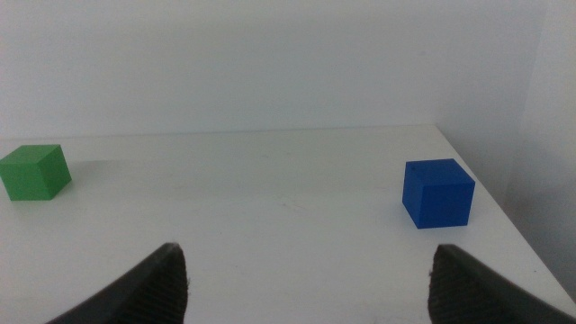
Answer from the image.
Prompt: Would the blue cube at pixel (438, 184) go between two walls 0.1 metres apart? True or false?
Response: True

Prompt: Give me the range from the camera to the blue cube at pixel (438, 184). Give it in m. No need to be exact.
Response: 0.38 metres

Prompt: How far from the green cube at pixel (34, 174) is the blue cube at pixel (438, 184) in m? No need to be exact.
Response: 0.45 metres

